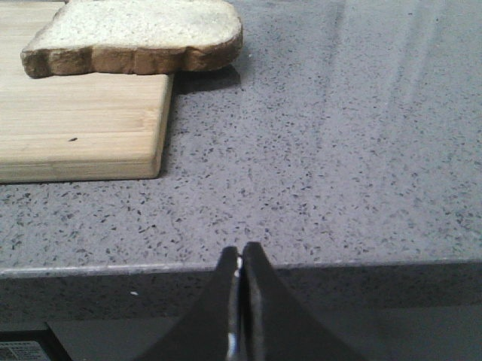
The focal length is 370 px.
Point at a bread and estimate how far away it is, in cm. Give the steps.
Position in the image: (136, 34)
Edge pixels: (33, 39), (242, 34)
Size in pixels = √((242 − 33)² + (39 − 34)²) = 209 px
Actual size ≈ 13.8 cm
Distance from the camera = focal length × actual size ÷ size in pixels = 370 × 13.8 ÷ 209 = 24.4 cm
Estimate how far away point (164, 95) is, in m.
0.23
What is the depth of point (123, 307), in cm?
16.7
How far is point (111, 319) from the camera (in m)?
0.17
